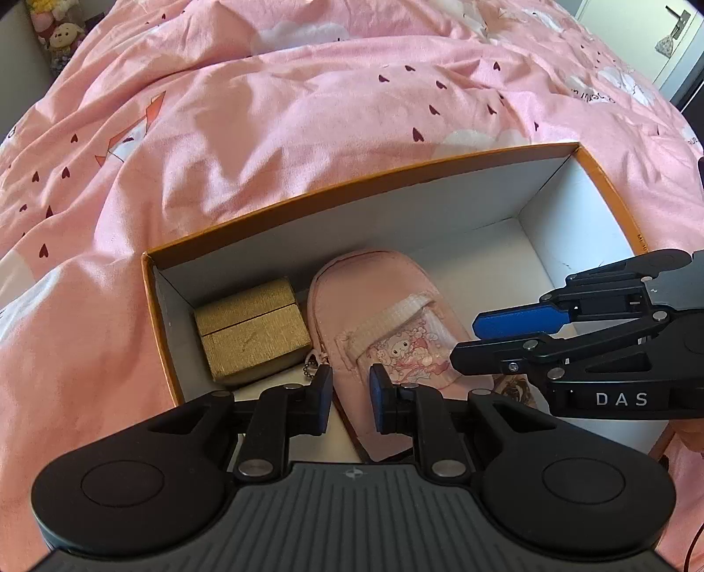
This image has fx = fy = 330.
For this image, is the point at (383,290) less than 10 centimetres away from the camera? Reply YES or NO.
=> NO
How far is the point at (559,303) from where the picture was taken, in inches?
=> 6.2 inches
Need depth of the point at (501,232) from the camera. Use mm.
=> 285 millimetres
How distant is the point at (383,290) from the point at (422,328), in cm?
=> 3.3 centimetres
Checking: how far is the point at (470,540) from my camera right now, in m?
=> 0.040 metres
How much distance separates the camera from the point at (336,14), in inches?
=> 13.3 inches
